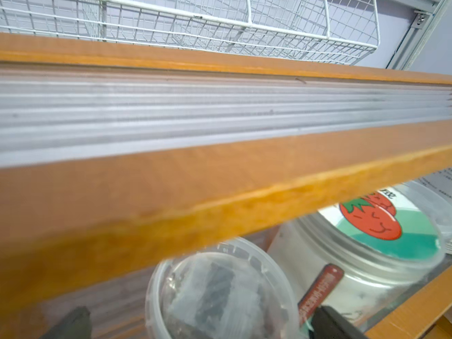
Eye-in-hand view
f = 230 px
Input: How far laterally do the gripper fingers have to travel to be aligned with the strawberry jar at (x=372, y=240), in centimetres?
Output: right 8.7
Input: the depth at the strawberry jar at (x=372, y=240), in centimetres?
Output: 11.6
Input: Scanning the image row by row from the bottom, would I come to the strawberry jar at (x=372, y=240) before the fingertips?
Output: no
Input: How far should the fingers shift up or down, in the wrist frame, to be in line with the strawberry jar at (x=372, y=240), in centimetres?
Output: up 1.3
